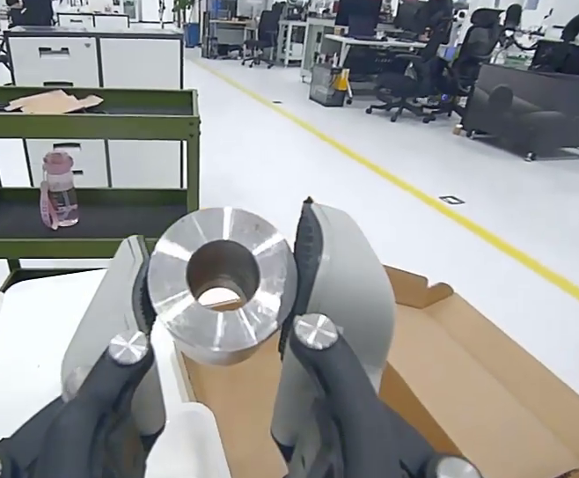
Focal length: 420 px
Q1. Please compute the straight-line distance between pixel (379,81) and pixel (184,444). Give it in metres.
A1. 4.582

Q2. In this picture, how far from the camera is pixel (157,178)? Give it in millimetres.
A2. 2083

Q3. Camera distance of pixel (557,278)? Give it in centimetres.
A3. 194.2

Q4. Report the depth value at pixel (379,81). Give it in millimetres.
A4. 4466

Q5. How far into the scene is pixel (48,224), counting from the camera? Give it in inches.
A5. 44.2

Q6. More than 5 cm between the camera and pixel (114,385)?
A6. Yes

